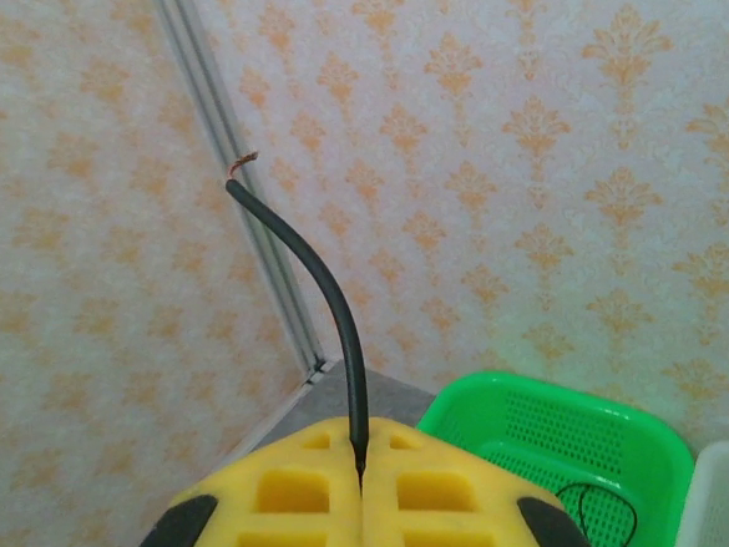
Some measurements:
Query: Between the point at [386, 411] and the point at [381, 19], which is further from where the shot was taken?
Result: The point at [386, 411] is farther.
Query: Give me the range from the camera to the point at [540, 249].
Result: About 48.7 cm.
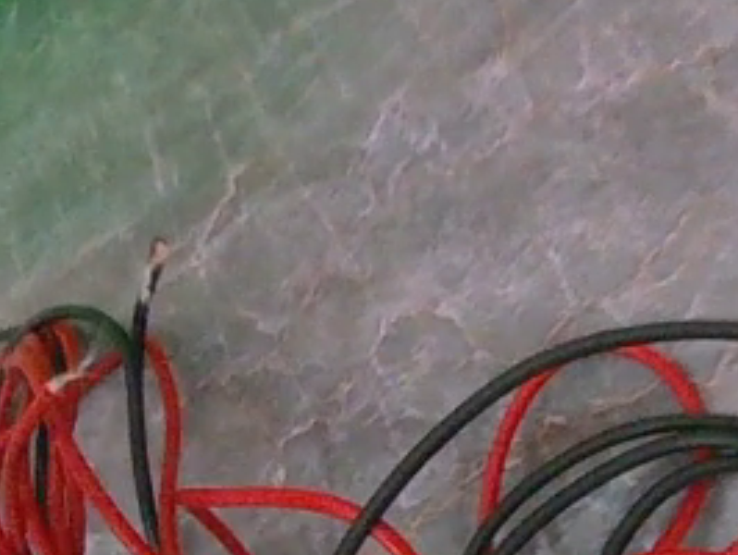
Query: Between the point at [84, 190] and the point at [467, 376], which is further from where the shot was taken?
Result: The point at [84, 190] is farther.
Query: Give me the range from the camera to the point at [686, 339].
Result: About 19.4 cm.
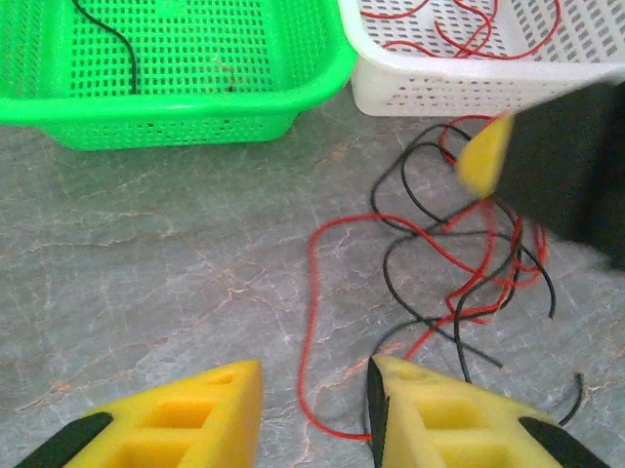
Query: Between the point at [69, 252] and the point at [223, 29], which is further from where the shot was taken?
Result: The point at [223, 29] is farther.
Query: Give me the range from the camera to the point at [193, 128].
Result: About 27.1 cm.
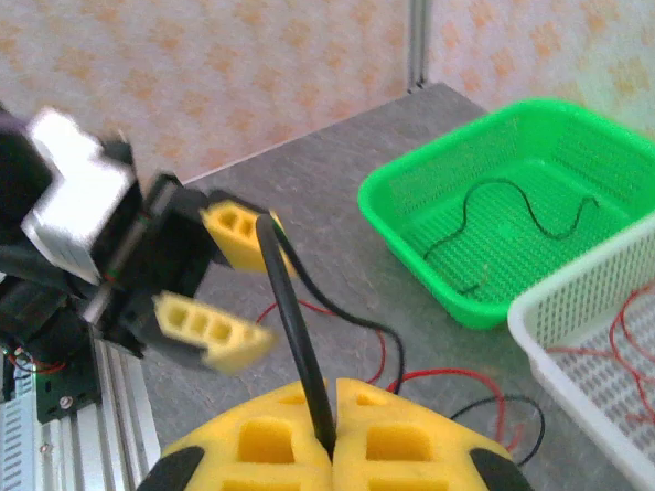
Query: Between the point at [291, 32] and the point at [351, 259], which is further from where the shot was taken?
Result: The point at [291, 32] is farther.
Query: Give me the range from the camera to the point at [466, 393].
Result: About 46.8 cm.
